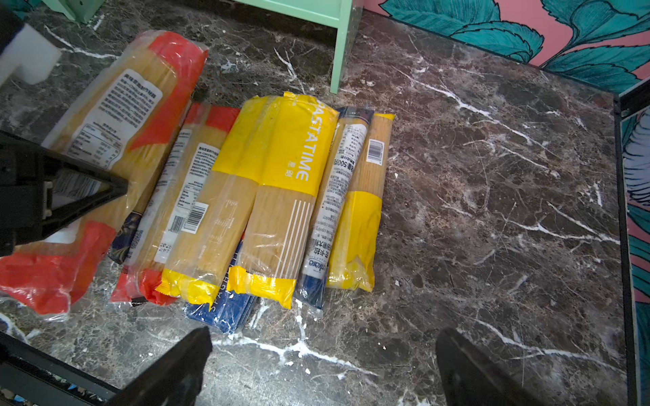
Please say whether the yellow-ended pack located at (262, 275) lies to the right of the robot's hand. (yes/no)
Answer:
no
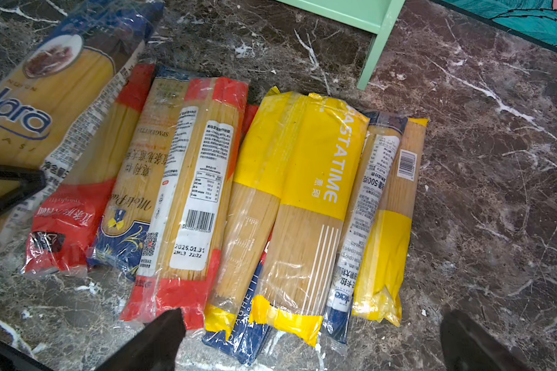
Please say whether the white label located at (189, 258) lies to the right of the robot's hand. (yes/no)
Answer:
no
